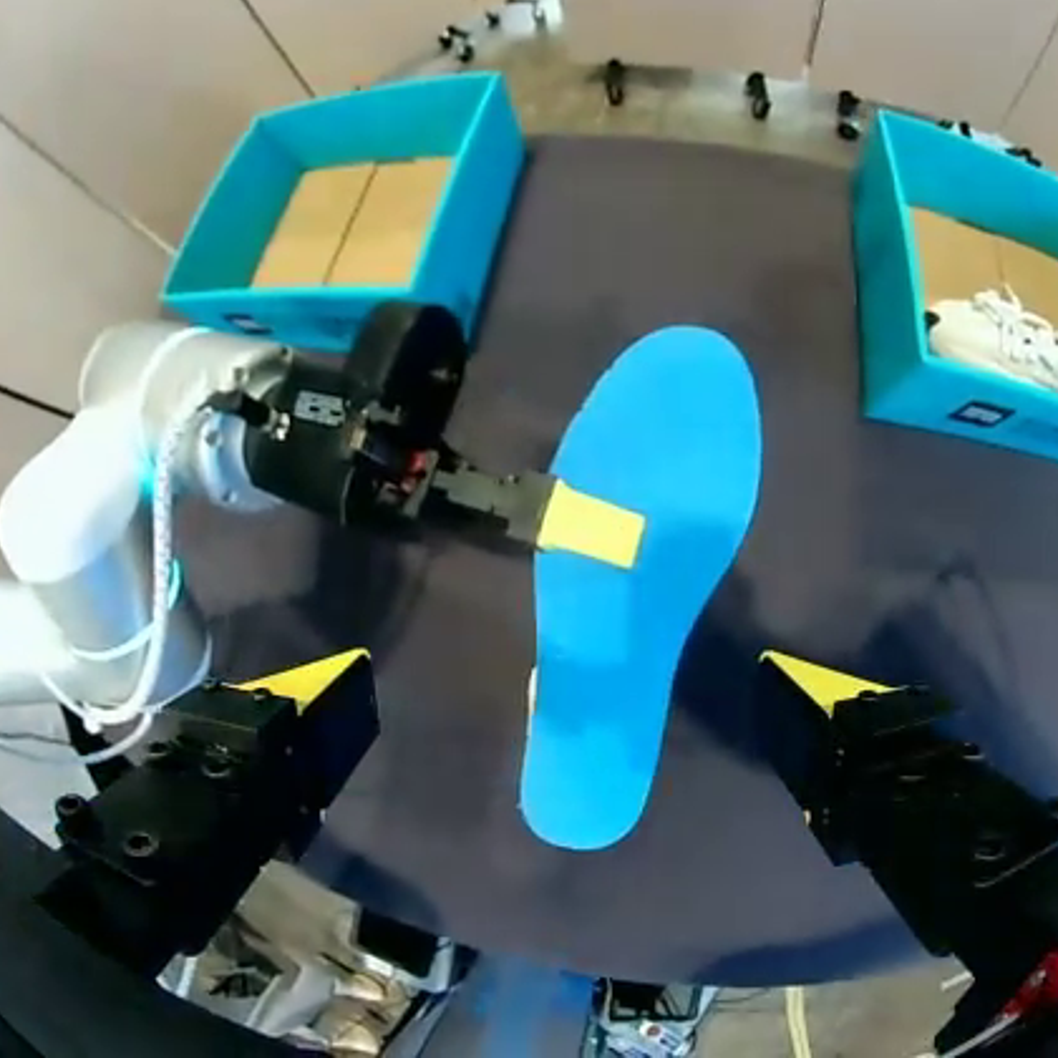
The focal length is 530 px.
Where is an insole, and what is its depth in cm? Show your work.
Pixel: (663, 442)
Opposite edges: (538, 553), (699, 612)
Span in pixels = √((699 − 538)² + (612 − 553)²) = 171 px
Real span ≈ 7.1 cm
Depth = focal length × real span / span in pixels = 530 × 7.1 / 171 = 22.0 cm
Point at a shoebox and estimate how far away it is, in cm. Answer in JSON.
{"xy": [920, 164], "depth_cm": 42.7}
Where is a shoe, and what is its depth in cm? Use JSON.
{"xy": [988, 333], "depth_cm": 38.6}
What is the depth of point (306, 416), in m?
0.21
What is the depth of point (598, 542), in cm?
20.6
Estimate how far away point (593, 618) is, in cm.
21.2
